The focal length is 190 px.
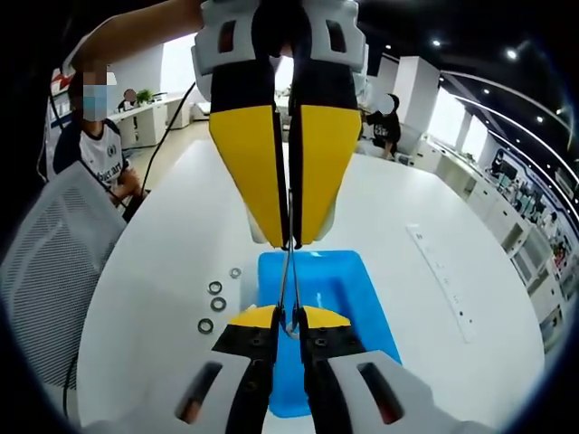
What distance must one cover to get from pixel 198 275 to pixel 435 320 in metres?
0.356

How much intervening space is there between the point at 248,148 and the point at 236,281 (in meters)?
0.209

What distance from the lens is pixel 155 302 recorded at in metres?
0.177

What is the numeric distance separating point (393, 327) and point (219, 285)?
0.236 metres

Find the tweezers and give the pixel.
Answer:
(289, 272)

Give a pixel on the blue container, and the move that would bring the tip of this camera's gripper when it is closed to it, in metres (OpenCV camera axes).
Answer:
[349,281], offset (0.070, 0.016, 0.103)

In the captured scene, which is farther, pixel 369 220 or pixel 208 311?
pixel 369 220

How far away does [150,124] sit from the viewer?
2.247 meters

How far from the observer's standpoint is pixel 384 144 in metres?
1.863

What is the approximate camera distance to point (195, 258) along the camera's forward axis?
0.244m

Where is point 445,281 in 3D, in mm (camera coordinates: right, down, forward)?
(295, 117, 266)

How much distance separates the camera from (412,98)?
8.884ft

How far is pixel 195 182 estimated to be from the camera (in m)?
0.392

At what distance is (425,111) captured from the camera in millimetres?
2877

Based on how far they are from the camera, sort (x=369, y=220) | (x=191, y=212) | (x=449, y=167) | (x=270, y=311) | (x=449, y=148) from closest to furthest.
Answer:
(x=270, y=311)
(x=191, y=212)
(x=369, y=220)
(x=449, y=167)
(x=449, y=148)

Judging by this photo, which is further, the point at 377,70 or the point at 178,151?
the point at 178,151

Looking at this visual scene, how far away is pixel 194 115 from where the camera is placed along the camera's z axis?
11.778ft

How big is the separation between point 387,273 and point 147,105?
4057 millimetres

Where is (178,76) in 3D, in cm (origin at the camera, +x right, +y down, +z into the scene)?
(-259.6, -332.0, 286.3)
